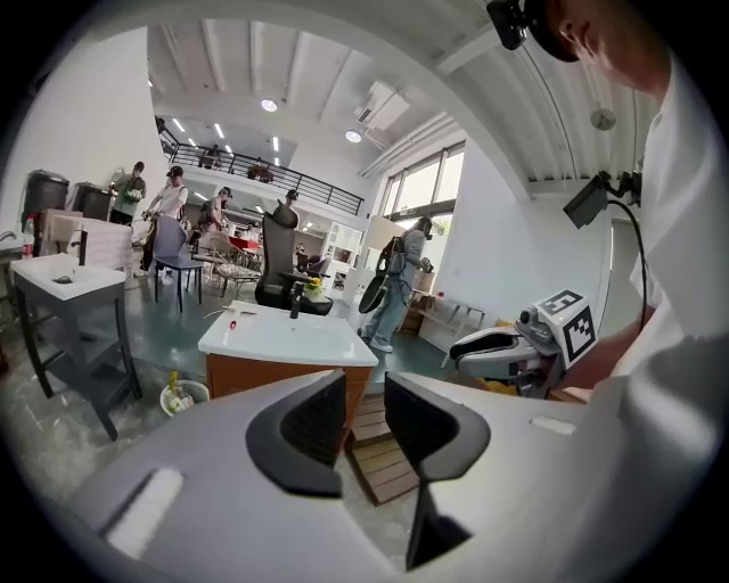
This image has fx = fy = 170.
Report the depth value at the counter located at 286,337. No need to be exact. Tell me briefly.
The depth of the counter located at 286,337 is 0.6 meters.
